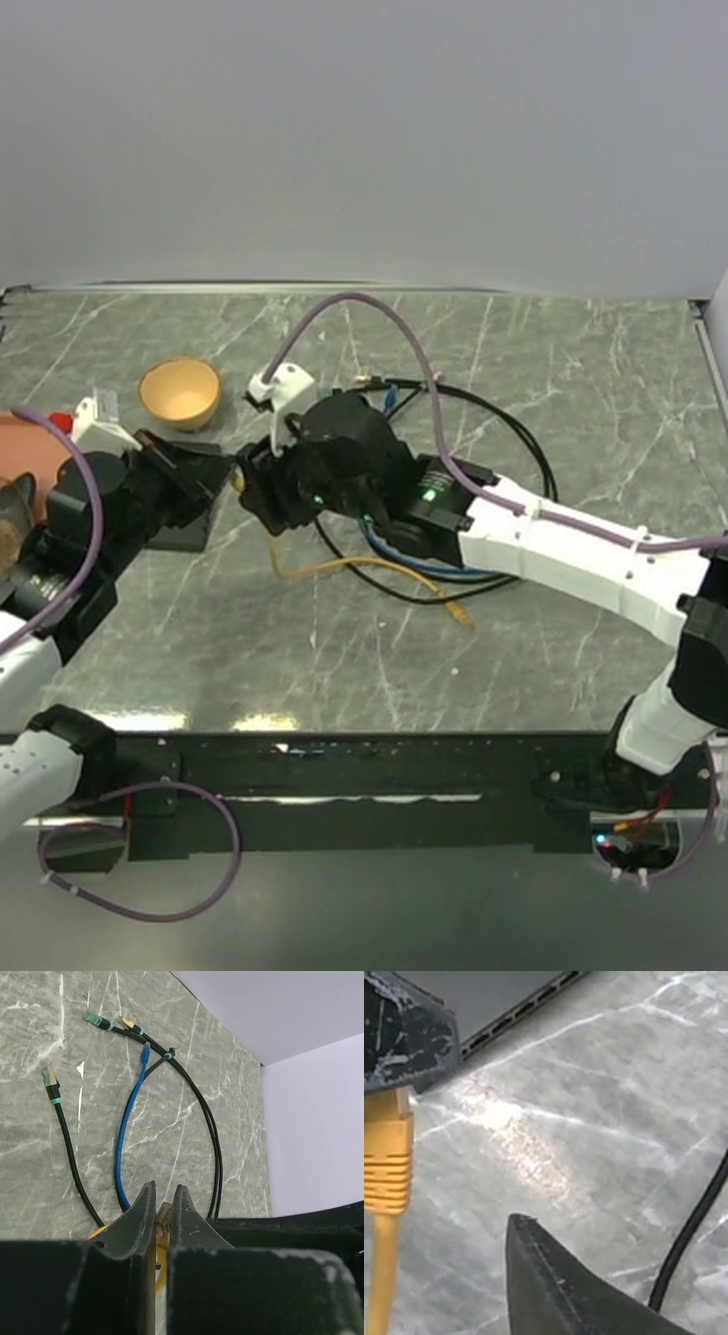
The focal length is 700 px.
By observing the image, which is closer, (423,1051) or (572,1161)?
(423,1051)

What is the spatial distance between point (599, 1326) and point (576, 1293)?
0.040ft

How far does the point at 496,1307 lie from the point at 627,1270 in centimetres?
6.8

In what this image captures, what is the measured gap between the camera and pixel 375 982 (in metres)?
0.131

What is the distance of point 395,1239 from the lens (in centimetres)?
16.2

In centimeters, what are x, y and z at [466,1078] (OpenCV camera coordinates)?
(-4.4, -4.0, 37.6)

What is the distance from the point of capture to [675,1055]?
14.93 inches

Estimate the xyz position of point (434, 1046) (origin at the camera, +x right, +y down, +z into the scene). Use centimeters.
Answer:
(-2.3, -2.2, 14.1)

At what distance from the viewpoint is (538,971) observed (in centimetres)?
36.2

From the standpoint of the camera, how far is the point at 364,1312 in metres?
0.351

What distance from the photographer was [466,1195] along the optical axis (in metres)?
0.364

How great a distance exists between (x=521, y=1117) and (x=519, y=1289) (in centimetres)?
25.0

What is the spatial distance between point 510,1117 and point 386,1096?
8.96 inches

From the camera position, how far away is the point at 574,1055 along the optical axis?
1.244 feet

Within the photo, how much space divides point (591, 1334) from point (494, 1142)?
287 mm

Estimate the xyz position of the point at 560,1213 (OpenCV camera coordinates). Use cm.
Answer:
(0.6, 3.1, 36.2)

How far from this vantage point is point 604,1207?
1.191ft

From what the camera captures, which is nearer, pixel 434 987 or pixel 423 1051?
pixel 423 1051

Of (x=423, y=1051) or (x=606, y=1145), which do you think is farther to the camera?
(x=606, y=1145)

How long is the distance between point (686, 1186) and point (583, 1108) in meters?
0.065

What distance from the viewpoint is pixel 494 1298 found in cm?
35.4
